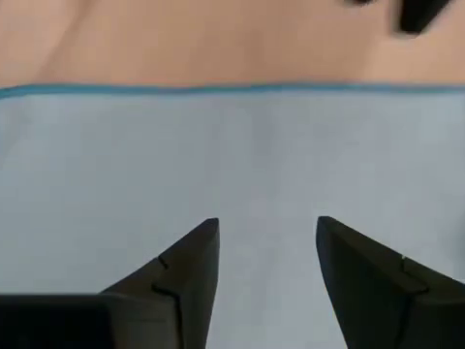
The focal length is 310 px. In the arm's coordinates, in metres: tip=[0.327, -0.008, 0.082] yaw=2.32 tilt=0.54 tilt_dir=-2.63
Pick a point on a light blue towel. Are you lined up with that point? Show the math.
Light blue towel: pixel (109, 165)
Going straight down, the gripper lands at: (231, 227)
Gap right in the image ≈ -0.078 m
Gap up in the image ≈ 0.038 m
Image right, in the arm's axes = (cos(yaw), sin(yaw)) = (cos(2.32), sin(2.32)) = (-0.681, 0.732)
Image up, in the arm's axes = (-sin(yaw), cos(yaw)) = (-0.732, -0.681)
Move = gap right × image right + gap up × image up = -0.078 × (-0.681, 0.732) + 0.038 × (-0.732, -0.681) = (0.025, -0.083) m
Goal = tip + move = (0.327, -0.008) + (0.025, -0.083) = (0.352, -0.091) m
Distance to move = √(0.025² + (-0.083)²) = 0.087 m
Lined up (within 0.02 m)? 0.087 ≥ 0.02, so no
